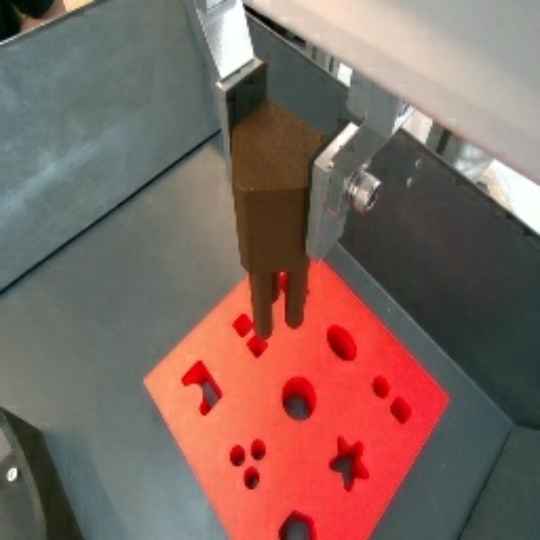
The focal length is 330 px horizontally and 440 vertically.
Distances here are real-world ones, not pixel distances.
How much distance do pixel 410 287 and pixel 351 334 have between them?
109mm

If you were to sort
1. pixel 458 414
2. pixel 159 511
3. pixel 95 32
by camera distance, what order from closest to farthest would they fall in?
pixel 159 511 < pixel 458 414 < pixel 95 32

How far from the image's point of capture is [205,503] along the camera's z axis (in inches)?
13.56

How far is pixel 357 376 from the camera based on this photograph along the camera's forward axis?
351 mm

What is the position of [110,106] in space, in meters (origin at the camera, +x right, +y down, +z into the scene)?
(-0.225, -0.180, 0.480)

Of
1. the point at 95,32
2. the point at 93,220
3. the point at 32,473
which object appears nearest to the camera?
the point at 32,473

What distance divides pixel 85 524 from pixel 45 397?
125 millimetres

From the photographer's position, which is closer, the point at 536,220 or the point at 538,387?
the point at 538,387

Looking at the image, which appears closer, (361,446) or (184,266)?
(361,446)

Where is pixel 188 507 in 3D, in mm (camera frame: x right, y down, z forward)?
(-79, 187, 342)

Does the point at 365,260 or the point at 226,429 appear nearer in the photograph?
the point at 226,429

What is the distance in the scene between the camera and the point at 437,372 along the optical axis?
0.403 m

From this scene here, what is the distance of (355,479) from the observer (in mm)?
308

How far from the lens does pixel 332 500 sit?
0.986 feet

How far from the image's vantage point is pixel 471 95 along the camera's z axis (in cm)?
6.1

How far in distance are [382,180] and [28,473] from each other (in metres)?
0.438

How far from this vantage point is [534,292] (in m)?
0.320

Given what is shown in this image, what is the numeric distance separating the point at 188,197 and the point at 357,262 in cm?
27.1

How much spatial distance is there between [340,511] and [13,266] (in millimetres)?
475

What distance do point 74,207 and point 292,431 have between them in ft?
1.285

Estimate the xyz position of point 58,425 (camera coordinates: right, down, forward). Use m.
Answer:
(-0.238, 0.135, 0.377)

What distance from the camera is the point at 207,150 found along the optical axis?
572 millimetres

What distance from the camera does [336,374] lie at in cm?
35.2
